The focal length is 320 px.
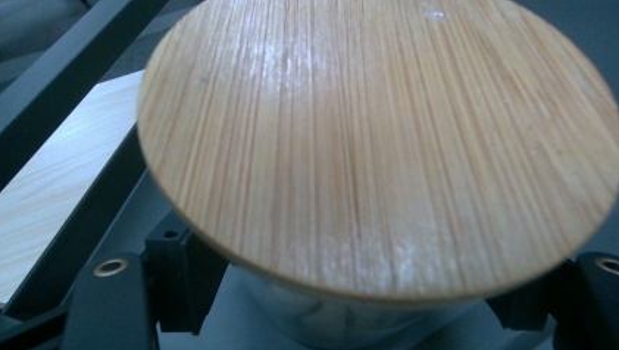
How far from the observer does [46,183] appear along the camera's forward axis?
0.855 feet

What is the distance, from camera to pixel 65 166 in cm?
26.9

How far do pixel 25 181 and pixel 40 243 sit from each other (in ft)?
0.204

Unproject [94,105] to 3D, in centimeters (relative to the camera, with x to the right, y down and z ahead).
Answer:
(-20.6, -6.7, 30.3)

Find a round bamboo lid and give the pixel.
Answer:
[380, 137]

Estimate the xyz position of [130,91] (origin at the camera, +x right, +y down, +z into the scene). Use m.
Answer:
(-0.177, -0.082, 0.312)

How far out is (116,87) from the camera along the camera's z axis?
315mm

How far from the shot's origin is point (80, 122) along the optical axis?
0.959 ft

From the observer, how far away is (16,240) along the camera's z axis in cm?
23.7

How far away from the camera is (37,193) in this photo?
10.08 inches

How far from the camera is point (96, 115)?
29.7cm

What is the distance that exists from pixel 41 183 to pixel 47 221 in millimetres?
38

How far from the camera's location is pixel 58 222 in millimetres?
244
